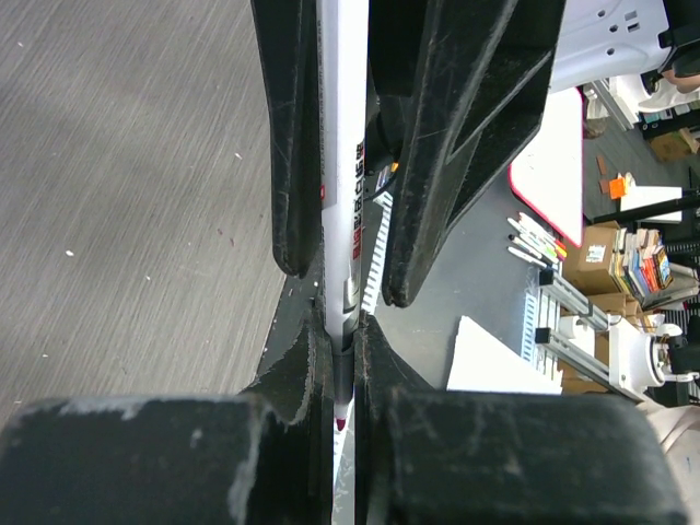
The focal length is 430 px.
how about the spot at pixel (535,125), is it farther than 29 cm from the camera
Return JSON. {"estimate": false}
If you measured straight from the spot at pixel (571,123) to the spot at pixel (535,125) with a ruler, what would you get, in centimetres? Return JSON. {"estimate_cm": 99.4}
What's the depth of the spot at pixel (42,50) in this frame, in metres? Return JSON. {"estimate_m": 0.350}
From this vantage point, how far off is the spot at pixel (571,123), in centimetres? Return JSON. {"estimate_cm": 97.6}
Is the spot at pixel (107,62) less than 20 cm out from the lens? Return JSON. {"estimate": false}
